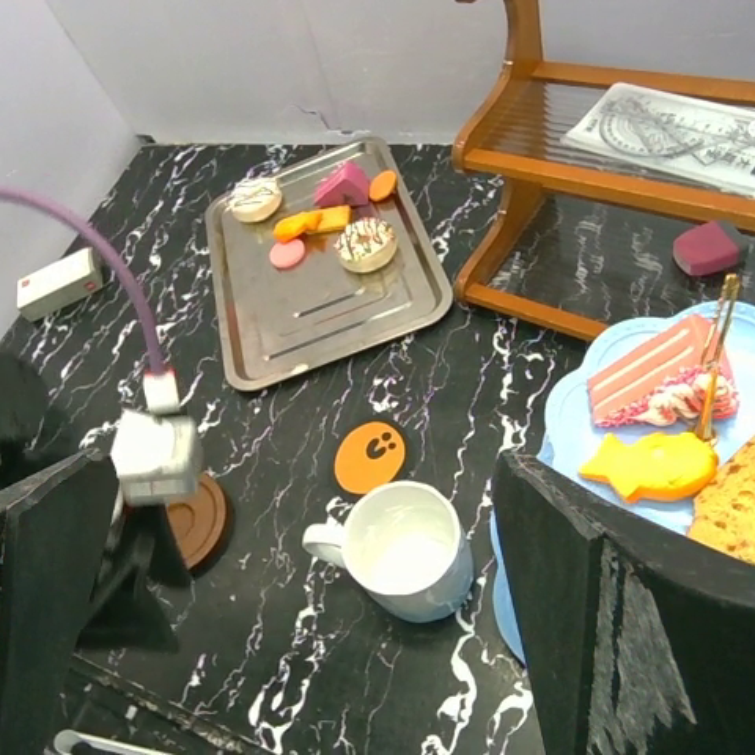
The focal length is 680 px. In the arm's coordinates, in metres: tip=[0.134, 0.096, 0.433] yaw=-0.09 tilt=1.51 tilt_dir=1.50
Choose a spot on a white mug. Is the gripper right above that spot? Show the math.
White mug: pixel (400, 549)
Spot straight below the gripper: (524, 750)
Gap right in the picture ≈ -0.067 m
Gap up in the picture ≈ 0.140 m
Picture right, in the arm's axes = (cos(yaw), sin(yaw)) = (cos(-0.09), sin(-0.09)) = (0.996, -0.090)
Picture up, in the arm's axes = (-sin(yaw), cos(yaw)) = (0.090, 0.996)
Move = gap right * picture right + gap up * picture up = -0.067 * (0.996, -0.090) + 0.140 * (0.090, 0.996) = (-0.054, 0.145) m
Target = tip + move = (0.134, 0.096) + (-0.054, 0.145) = (0.080, 0.241) m
Length of the move = sqrt((-0.054)^2 + 0.145^2) = 0.155 m
Lined up (within 0.02 m)? 0.155 >= 0.02, so no
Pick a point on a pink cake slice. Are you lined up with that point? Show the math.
Pink cake slice: pixel (645, 392)
Spot straight below the gripper: (524, 750)
Gap right in the picture ≈ 0.109 m
Gap up in the picture ≈ 0.127 m
Picture right, in the arm's axes = (cos(yaw), sin(yaw)) = (cos(-0.09), sin(-0.09)) = (0.996, -0.090)
Picture up, in the arm's axes = (-sin(yaw), cos(yaw)) = (0.090, 0.996)
Move = gap right * picture right + gap up * picture up = 0.109 * (0.996, -0.090) + 0.127 * (0.090, 0.996) = (0.120, 0.117) m
Target = tip + move = (0.134, 0.096) + (0.120, 0.117) = (0.254, 0.213) m
Length of the move = sqrt(0.120^2 + 0.117^2) = 0.168 m
Lined up (within 0.02 m)? 0.168 >= 0.02, so no
